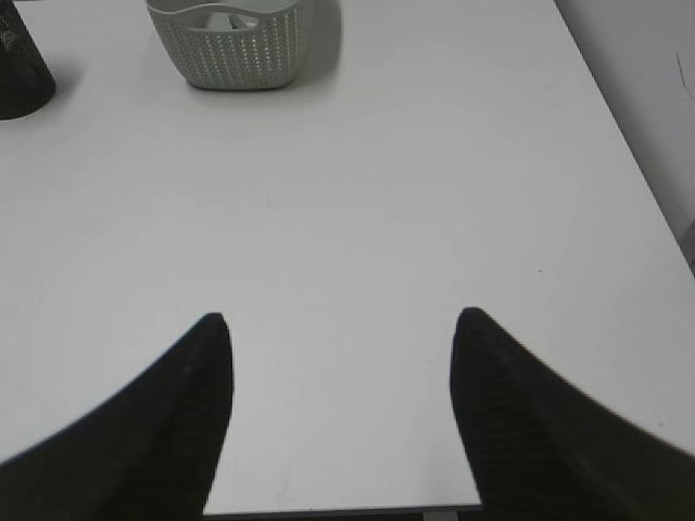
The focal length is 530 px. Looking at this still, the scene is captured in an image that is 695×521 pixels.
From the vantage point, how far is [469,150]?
484mm

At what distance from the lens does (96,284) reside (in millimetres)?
407

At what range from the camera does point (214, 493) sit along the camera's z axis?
31.7 cm

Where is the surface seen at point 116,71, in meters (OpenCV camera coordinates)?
(-0.247, -0.179, 0.569)

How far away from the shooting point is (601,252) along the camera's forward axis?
41.3cm

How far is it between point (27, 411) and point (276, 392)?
6.36 inches

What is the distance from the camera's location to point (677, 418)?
0.337 m

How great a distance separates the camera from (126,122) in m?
0.520

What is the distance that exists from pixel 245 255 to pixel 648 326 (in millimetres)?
298

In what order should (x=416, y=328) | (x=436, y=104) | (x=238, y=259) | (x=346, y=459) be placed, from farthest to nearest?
(x=436, y=104), (x=238, y=259), (x=416, y=328), (x=346, y=459)

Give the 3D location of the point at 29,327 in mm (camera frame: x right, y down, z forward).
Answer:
(-230, 63, 387)

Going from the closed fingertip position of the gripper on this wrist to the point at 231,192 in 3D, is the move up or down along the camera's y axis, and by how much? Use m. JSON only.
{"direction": "up", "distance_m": 0.067}

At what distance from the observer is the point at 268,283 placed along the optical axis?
402 mm

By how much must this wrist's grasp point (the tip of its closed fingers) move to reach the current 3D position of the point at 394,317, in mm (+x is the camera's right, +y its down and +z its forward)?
(34, 30, 261)

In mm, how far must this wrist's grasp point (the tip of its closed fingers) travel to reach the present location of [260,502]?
237

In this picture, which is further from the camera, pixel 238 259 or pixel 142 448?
pixel 238 259

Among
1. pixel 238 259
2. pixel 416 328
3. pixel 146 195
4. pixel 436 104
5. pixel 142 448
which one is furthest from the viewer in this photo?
pixel 436 104

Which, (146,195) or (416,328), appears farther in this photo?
(146,195)

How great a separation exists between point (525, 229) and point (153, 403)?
15.24 inches

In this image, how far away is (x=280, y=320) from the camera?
1.256 ft

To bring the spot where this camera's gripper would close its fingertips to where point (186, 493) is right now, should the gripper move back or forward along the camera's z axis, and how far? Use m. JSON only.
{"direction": "back", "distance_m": 0.032}

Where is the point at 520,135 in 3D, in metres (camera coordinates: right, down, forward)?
(0.158, -0.097, 0.495)

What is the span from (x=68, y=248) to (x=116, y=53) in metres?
0.266

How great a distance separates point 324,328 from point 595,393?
7.23 inches

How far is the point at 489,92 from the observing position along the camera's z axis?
53.3cm

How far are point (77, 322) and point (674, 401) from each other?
409mm

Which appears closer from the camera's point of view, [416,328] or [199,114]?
[416,328]
